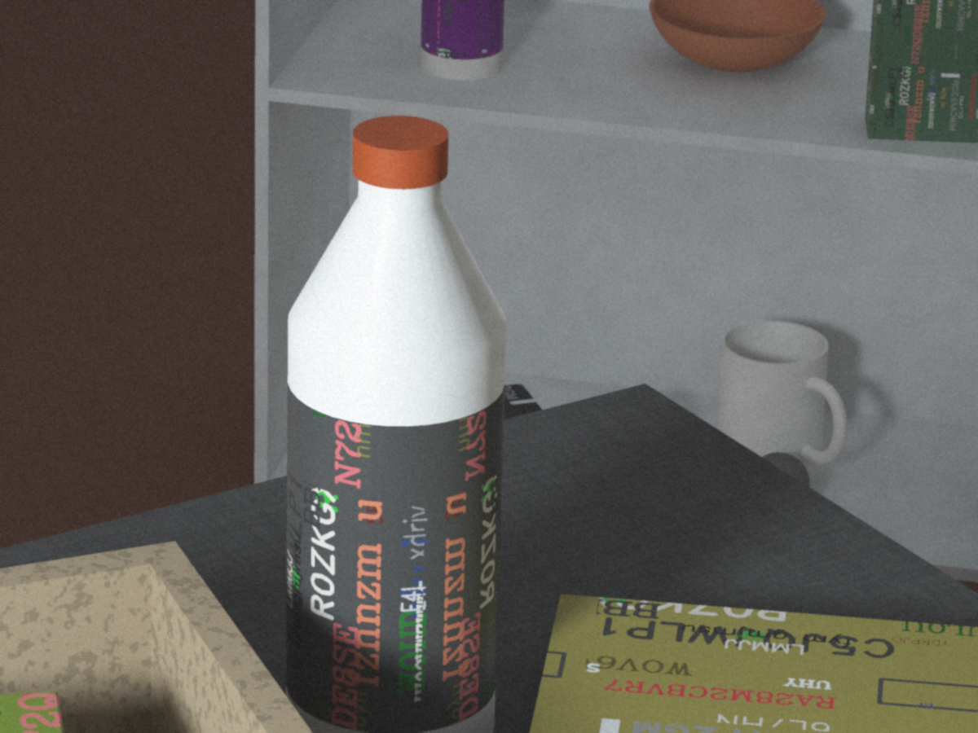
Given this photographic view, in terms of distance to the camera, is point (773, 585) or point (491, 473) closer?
point (491, 473)

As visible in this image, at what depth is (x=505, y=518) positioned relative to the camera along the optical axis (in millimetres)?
1473

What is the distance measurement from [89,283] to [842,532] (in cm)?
176.9

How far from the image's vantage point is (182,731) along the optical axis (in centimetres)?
126.1

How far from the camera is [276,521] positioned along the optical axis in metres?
1.465

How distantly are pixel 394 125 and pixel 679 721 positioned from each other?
21.5cm

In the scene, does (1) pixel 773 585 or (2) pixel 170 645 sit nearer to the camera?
(2) pixel 170 645

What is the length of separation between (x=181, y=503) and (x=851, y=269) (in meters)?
1.503

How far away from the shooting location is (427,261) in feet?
4.084

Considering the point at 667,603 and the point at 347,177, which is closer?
the point at 667,603

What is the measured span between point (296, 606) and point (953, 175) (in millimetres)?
1645

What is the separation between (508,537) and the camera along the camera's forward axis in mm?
1458

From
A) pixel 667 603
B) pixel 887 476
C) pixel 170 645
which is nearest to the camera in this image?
pixel 170 645

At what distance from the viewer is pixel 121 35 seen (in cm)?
370.1

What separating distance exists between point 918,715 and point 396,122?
258 millimetres

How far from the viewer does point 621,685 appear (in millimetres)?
1312

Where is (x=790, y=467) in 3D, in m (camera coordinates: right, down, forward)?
(0.210, 0.070, 2.793)

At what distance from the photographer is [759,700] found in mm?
1305

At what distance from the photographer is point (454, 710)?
1300 mm

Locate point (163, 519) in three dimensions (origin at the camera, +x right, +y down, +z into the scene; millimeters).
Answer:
(-119, 56, 1465)

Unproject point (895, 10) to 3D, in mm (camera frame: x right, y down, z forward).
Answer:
(266, -234, 2618)

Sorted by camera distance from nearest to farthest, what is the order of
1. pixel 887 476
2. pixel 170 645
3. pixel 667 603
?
1. pixel 170 645
2. pixel 667 603
3. pixel 887 476
